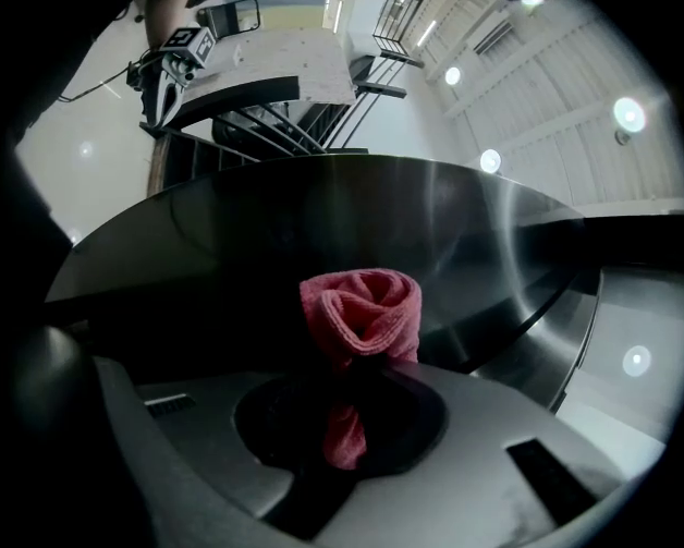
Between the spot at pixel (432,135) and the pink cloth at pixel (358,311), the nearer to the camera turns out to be the pink cloth at pixel (358,311).
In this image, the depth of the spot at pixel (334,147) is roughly 6 feet.
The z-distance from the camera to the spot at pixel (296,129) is 4 feet.
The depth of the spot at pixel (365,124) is 9 feet.
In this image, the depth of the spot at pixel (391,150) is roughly 10 feet.
